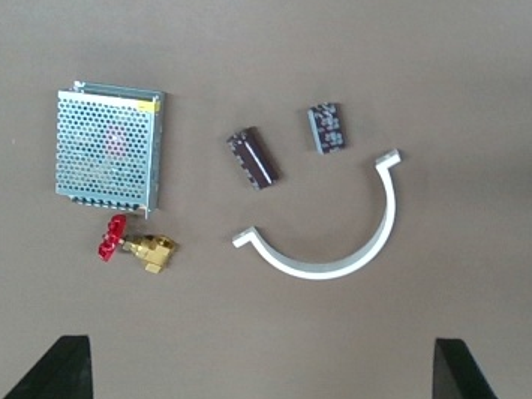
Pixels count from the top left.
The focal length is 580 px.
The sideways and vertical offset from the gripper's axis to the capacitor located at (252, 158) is 1.5 inches to the left and 0.6 inches up.
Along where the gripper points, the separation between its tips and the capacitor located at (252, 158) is 17.3 inches.
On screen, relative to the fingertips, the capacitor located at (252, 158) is higher.
